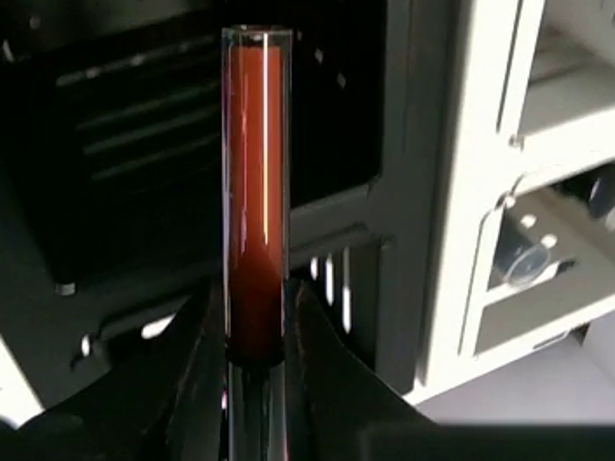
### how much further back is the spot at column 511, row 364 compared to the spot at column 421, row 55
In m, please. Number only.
0.468

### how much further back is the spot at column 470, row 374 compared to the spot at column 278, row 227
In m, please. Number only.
0.119

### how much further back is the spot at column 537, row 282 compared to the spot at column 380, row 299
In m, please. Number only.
0.063

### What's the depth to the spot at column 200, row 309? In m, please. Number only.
0.114

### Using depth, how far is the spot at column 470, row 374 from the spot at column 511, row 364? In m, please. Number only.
0.383

